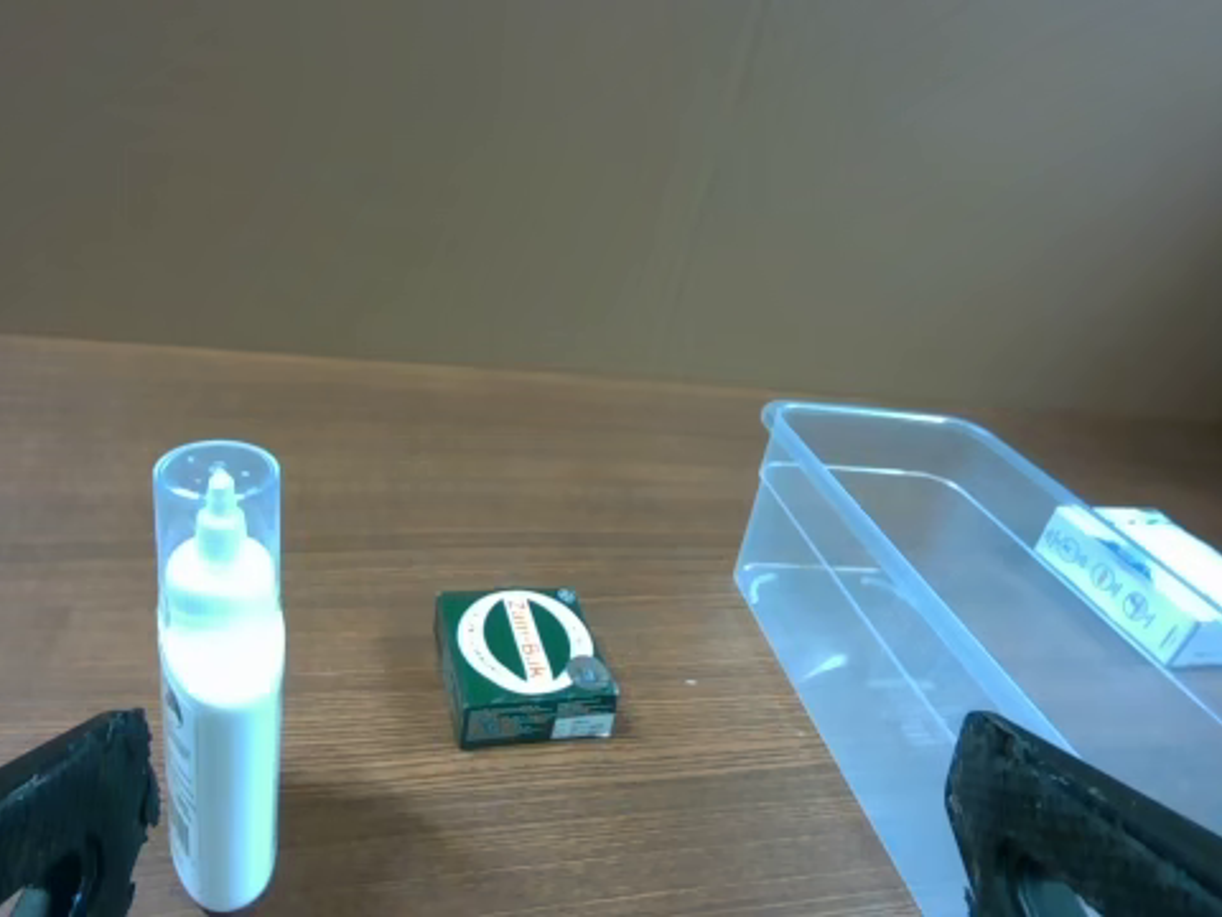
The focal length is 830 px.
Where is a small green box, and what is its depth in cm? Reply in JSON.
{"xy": [530, 683], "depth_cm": 31.8}
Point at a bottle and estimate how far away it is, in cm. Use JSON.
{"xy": [217, 480], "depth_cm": 20.4}
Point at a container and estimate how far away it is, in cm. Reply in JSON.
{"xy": [925, 622], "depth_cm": 28.0}
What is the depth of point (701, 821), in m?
0.302
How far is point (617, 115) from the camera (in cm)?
55.0
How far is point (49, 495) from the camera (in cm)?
40.8
